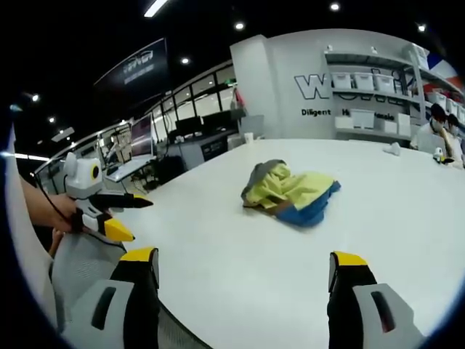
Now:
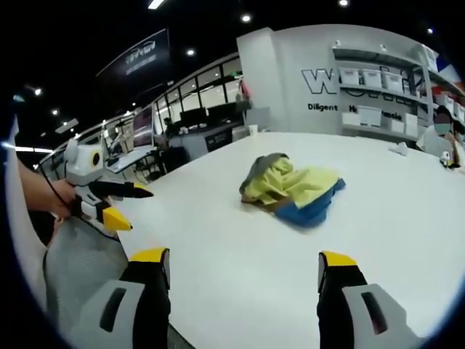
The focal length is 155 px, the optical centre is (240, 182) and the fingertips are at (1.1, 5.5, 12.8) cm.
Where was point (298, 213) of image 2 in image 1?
[297, 214]
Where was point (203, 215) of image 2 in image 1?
[206, 221]
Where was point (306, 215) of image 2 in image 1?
[305, 216]
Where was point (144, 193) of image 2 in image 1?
[145, 202]
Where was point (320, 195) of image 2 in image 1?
[317, 198]
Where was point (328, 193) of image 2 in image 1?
[324, 195]
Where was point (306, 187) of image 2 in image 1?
[303, 190]
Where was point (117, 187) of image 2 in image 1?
[117, 199]
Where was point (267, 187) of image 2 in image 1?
[267, 192]
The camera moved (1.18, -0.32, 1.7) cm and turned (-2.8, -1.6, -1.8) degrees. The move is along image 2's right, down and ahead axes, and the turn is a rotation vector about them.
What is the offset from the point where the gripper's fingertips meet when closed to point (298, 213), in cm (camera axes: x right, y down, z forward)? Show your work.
Same point in image 1: (297, 214)
Lens distortion: small
With the camera's turn undone = (297, 214) rotated by (2.8, 1.6, 1.8) degrees = (300, 208)
Parallax in y = 208 − 213 = -5 px, too small to triangulate
Depth ≈ 28.0 cm
Right of the camera ≈ 11.0 cm
Down from the camera ≈ 6.0 cm
Offset = (right, down, depth) − fingertips = (11.0, 6.0, 28.0) − (1.1, 5.5, 12.8) = (9.9, 0.5, 15.2) cm
Would the fingertips close on that exact spot? no
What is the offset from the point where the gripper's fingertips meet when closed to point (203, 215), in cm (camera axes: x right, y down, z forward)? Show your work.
Same point in image 1: (206, 221)
Lens distortion: small
With the camera's turn undone = (206, 221) rotated by (2.8, 1.6, 1.8) degrees = (210, 212)
Parallax in x = 210 − 203 = 7 px, too small to triangulate
Depth ≈ 36.2 cm
Right of the camera ≈ -9.0 cm
Down from the camera ≈ 8.2 cm
Offset = (right, down, depth) − fingertips = (-9.0, 8.2, 36.2) − (1.1, 5.5, 12.8) = (-10.1, 2.7, 23.4) cm
Would the fingertips close on that exact spot? no
